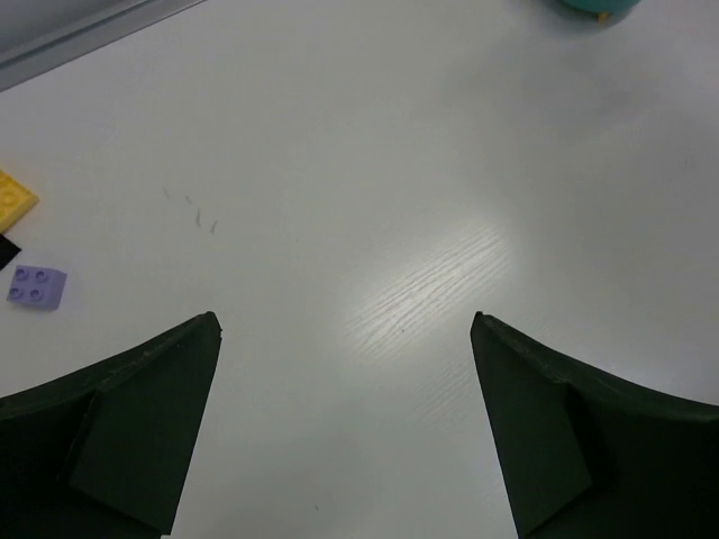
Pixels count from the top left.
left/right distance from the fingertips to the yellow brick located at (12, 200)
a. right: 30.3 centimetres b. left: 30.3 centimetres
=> b.
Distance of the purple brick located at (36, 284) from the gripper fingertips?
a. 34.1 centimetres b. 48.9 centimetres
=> a.
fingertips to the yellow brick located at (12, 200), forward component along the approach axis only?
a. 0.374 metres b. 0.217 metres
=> b.
